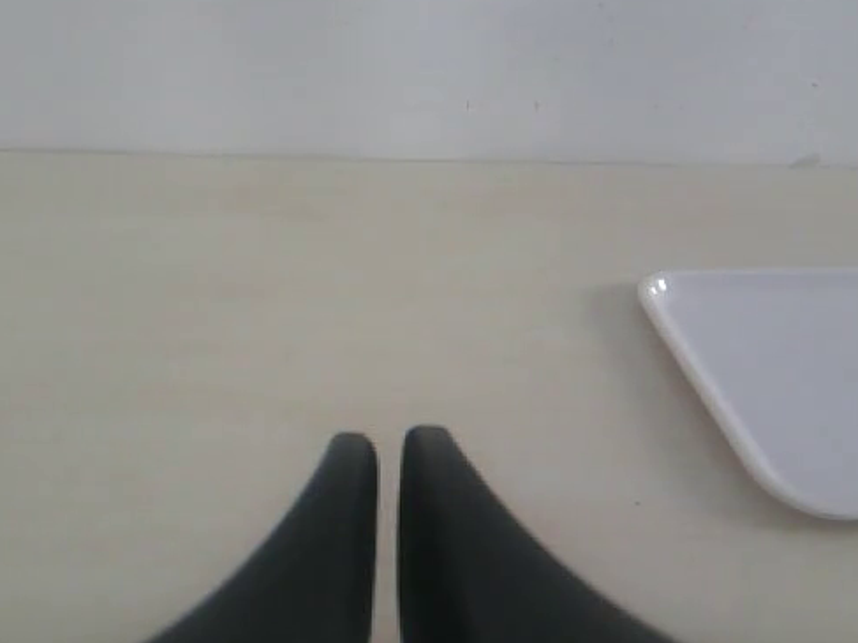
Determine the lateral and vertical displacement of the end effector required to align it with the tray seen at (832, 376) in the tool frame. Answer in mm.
Move the gripper 225 mm to the right and 121 mm down.
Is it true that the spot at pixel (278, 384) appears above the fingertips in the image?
Yes.
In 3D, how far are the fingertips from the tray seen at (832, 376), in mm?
Looks like 397 mm.
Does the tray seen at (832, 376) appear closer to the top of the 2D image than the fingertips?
Yes.
